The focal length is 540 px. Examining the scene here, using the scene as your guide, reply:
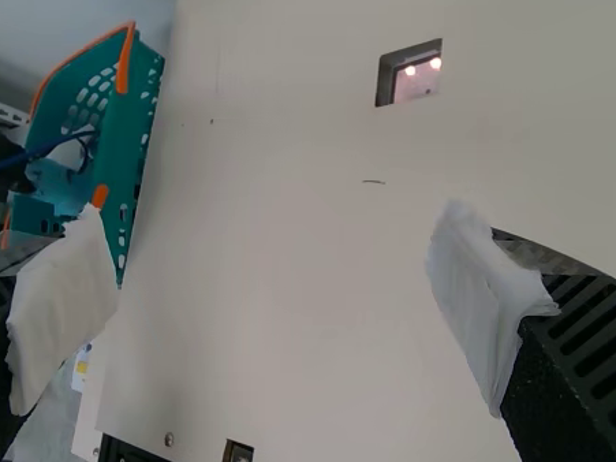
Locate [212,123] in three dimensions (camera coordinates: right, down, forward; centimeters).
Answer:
(-11.4, -12.7, 64.1)

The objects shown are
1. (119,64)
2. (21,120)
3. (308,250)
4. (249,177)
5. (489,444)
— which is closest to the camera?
(489,444)

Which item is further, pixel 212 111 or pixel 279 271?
pixel 212 111

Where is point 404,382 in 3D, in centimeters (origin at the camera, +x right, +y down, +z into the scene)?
(7.3, 11.5, 40.4)

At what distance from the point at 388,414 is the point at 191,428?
234 mm

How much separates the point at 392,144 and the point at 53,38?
0.885 meters

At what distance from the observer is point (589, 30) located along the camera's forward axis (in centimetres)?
37.5

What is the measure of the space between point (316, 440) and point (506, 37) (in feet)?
1.166

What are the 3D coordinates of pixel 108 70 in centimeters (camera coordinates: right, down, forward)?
(-32.5, -26.1, 87.5)

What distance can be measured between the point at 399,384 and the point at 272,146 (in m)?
0.278

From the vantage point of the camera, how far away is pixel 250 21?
637 millimetres

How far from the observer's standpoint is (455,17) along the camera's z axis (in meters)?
0.450

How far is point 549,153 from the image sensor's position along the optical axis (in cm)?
37.5

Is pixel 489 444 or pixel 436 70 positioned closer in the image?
pixel 489 444

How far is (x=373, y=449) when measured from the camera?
1.337ft

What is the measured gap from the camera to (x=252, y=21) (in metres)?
0.635

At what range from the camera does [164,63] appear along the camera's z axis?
29.63 inches

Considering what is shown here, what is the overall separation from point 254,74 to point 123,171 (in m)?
0.223

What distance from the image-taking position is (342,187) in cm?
48.9

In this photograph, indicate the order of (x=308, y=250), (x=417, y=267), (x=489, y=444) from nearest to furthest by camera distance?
(x=489, y=444)
(x=417, y=267)
(x=308, y=250)

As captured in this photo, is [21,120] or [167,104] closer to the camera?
[167,104]

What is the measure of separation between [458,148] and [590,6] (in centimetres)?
13.1

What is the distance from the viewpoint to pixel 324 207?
498 millimetres
